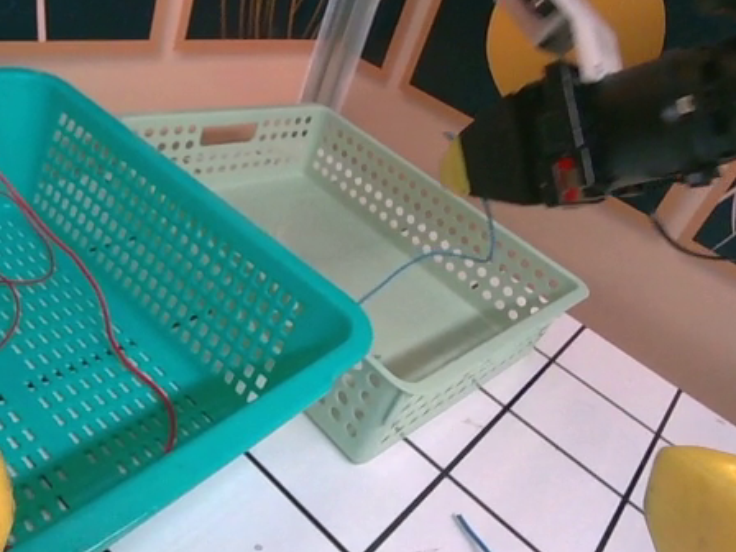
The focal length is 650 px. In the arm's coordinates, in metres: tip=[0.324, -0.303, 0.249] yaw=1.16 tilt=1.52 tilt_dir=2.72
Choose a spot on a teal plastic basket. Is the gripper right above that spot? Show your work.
Teal plastic basket: at (273, 317)
Where the gripper would land: below the image
Error right in the image ≈ 0.018 m
Error up in the image ≈ 0.252 m
Image right, in the arm's axes = (cos(yaw), sin(yaw)) = (cos(1.16), sin(1.16)) = (0.399, 0.917)
Image up, in the arm's axes = (-sin(yaw), cos(yaw)) = (-0.917, 0.399)
Move = error right × image right + error up × image up = 0.018 × (0.399, 0.917) + 0.252 × (-0.917, 0.399) = (-0.224, 0.117) m
Target = tip + move = (0.324, -0.303) + (-0.224, 0.117) = (0.100, -0.186) m
Length of the move = √((-0.224)² + 0.117²) = 0.253 m
Lined up (within 0.02 m)? 0.253 ≥ 0.02, so no
